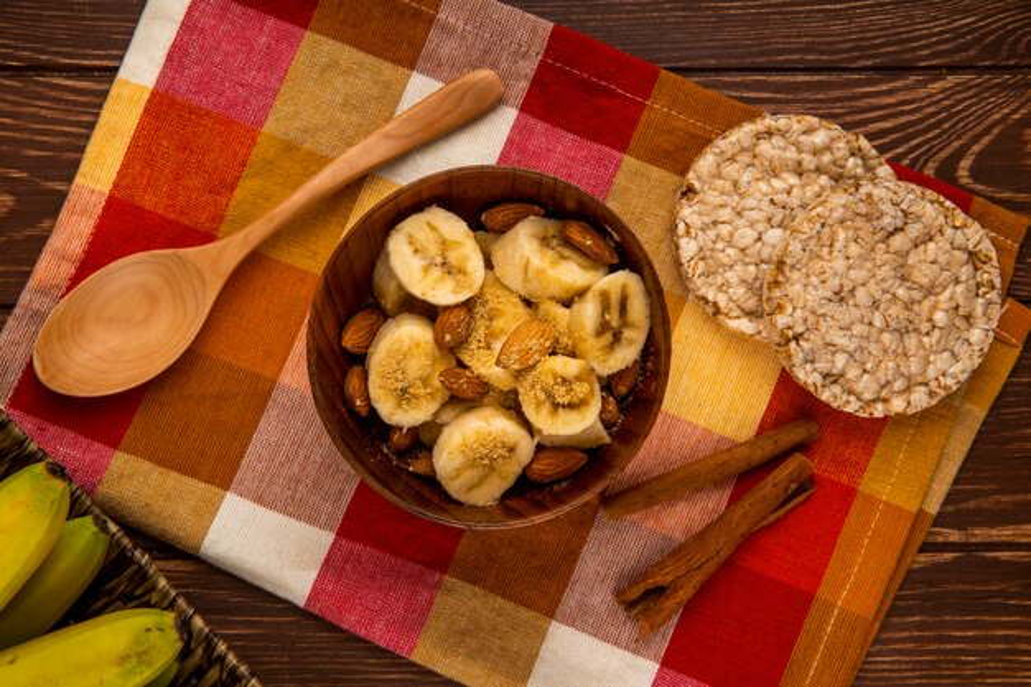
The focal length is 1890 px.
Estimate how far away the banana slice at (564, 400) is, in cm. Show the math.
Edges: (517, 395), (600, 395)
Real span ≈ 3.1 cm
Span in pixels = 600 − 517 = 83 px
Depth = focal length × real span ÷ span in pixels = 1890 × 3.1 ÷ 83 = 70.6 cm
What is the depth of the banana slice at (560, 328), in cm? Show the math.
Edges: (550, 300), (557, 353)
Real span ≈ 2.0 cm
Span in pixels = √((557 − 550)² + (353 − 300)²) = 53 px
Depth = focal length × real span ÷ span in pixels = 1890 × 2.0 ÷ 53 = 71.3 cm
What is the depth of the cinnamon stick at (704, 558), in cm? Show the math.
Edges: (630, 616), (813, 471)
Real span ≈ 9.4 cm
Span in pixels = √((813 − 630)² + (616 − 471)²) = 233 px
Depth = focal length × real span ÷ span in pixels = 1890 × 9.4 ÷ 233 = 76.2 cm
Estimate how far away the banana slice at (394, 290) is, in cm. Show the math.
Edges: (378, 255), (432, 319)
Real span ≈ 3.2 cm
Span in pixels = √((432 − 378)² + (319 − 255)²) = 84 px
Depth = focal length × real span ÷ span in pixels = 1890 × 3.2 ÷ 84 = 72.0 cm
